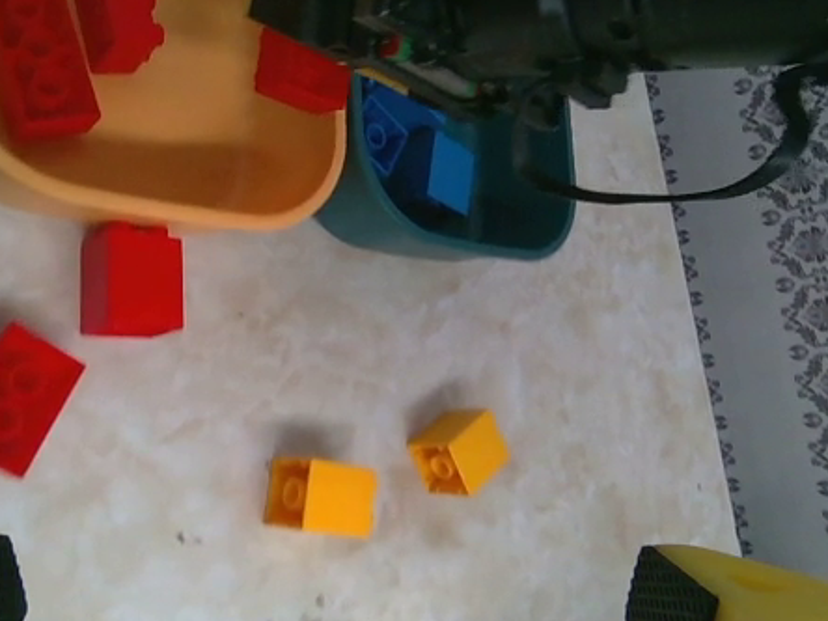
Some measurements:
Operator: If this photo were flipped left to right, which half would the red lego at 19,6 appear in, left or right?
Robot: right
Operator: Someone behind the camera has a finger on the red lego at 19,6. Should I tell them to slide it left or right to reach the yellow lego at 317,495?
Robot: right
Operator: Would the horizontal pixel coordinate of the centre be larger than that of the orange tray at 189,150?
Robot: yes
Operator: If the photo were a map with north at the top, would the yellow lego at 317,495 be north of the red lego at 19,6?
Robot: no
